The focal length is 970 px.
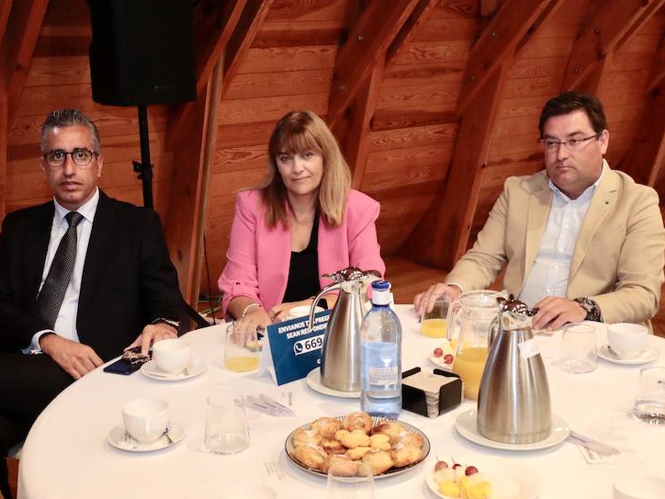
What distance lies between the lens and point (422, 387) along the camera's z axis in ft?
6.23

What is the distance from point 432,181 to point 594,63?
1214mm

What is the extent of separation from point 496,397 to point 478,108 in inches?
167

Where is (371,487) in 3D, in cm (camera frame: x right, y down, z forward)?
(6, 36, 145)

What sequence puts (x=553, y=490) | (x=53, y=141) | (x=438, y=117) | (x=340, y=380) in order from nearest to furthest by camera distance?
(x=553, y=490), (x=340, y=380), (x=53, y=141), (x=438, y=117)

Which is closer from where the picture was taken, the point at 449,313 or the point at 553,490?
the point at 553,490

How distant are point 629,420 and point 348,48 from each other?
3.40 m

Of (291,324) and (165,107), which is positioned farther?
(165,107)

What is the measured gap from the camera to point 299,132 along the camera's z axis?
2953mm

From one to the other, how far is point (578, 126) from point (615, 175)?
10.1 inches

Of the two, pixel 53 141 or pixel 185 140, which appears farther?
pixel 185 140

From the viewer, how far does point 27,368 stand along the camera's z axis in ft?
8.75

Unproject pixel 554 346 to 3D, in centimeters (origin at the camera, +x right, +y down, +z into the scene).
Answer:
(52, 23, 230)

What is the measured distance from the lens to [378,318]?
6.20 feet

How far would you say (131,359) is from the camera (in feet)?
7.25

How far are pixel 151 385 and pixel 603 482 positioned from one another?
3.18 ft

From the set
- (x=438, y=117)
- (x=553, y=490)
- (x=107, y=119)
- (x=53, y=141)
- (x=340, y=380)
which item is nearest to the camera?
(x=553, y=490)

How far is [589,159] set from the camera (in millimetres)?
2909

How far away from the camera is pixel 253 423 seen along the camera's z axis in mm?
1870

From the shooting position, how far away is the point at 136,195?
4703 millimetres

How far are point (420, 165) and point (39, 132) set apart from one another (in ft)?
8.26

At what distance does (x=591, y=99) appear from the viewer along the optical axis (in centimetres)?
287

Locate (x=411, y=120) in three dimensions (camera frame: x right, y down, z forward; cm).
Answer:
(45, -73, 563)
